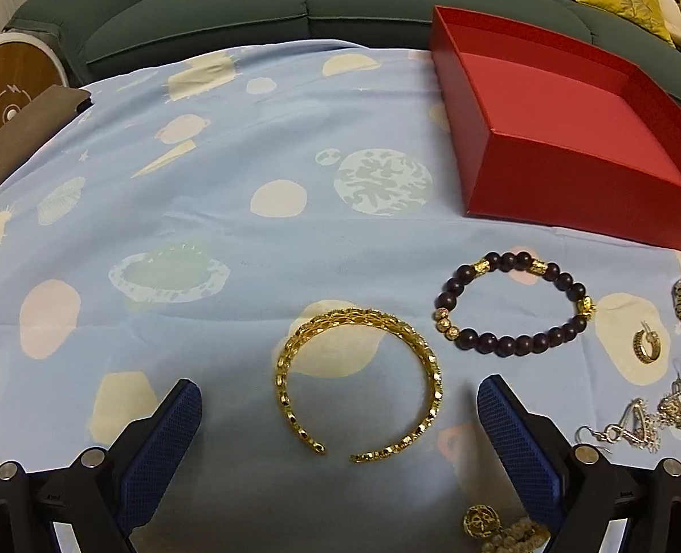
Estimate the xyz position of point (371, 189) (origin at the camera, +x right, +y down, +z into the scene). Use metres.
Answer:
(0.016, -0.044, 0.177)

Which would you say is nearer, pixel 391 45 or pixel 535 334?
pixel 535 334

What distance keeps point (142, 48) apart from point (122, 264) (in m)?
0.921

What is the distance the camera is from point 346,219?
0.166 metres

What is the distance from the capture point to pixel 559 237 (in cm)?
15.3

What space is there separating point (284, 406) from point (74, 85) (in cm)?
124.1

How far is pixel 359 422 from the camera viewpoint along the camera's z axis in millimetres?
114

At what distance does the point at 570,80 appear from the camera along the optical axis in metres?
0.270

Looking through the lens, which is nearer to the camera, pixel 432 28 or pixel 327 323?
pixel 327 323

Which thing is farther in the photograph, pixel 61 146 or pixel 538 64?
pixel 538 64

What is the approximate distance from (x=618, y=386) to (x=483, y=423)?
72mm

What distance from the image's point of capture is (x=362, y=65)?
0.263 m

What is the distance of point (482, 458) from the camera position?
0.340 feet

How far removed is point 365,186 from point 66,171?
0.238 meters

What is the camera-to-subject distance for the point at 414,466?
0.343ft

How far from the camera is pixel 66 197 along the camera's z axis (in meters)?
0.193

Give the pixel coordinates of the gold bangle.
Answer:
[357, 377]

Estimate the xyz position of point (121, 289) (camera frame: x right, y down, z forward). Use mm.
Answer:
(-106, 6, 147)
